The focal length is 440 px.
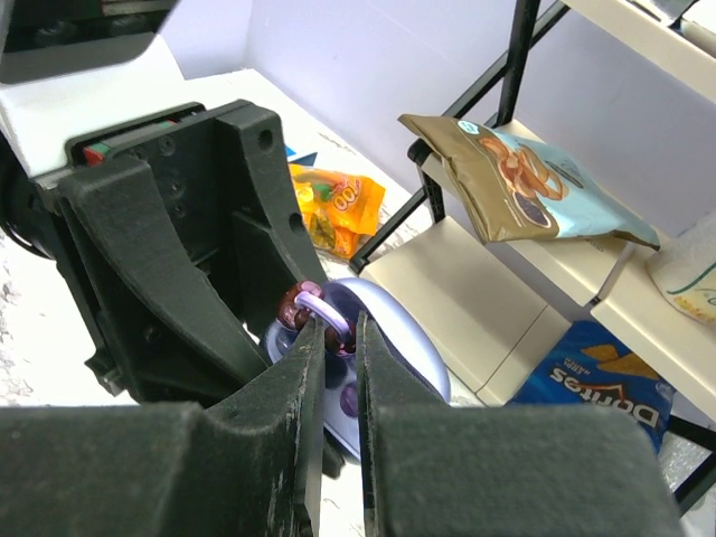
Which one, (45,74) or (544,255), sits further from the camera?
(544,255)

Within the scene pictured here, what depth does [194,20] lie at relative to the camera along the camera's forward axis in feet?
2.584

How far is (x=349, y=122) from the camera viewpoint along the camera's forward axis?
2.835 ft

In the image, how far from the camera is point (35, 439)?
3.3 centimetres

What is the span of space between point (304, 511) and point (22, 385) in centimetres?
45.6

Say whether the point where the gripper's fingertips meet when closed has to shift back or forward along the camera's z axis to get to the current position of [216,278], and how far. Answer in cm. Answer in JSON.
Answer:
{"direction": "forward", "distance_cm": 2.4}

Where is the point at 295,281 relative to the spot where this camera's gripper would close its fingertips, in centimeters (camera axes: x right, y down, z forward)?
(-1.8, -1.6, 1.2)

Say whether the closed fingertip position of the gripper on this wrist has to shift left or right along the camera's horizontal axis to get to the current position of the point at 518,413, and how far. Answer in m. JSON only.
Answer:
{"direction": "right", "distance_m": 0.018}

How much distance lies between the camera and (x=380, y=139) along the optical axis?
0.841 meters

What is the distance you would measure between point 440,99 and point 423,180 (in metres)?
0.257

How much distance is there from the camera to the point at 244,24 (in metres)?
0.882

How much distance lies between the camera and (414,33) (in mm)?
714

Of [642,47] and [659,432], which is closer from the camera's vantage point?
[642,47]

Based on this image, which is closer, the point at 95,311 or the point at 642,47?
the point at 95,311

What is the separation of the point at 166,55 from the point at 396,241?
61.2cm

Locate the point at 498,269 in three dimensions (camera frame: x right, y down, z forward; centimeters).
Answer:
(23.4, -0.3, 74.8)

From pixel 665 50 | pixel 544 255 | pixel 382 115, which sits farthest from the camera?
pixel 382 115

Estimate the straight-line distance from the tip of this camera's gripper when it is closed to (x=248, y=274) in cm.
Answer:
5.1

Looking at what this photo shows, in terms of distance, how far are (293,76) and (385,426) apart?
956 millimetres

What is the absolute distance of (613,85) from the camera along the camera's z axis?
1.939 ft

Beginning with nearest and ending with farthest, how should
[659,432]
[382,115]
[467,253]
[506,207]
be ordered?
[506,207], [659,432], [467,253], [382,115]

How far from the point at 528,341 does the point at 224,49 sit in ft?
2.626

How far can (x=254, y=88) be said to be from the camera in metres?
0.882

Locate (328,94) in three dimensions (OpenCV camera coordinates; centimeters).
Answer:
(-6.4, -34.8, 86.4)

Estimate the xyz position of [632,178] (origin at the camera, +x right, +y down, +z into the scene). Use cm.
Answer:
(39.2, -13.3, 62.7)

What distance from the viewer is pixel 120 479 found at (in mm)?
31

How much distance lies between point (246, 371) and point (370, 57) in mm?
761
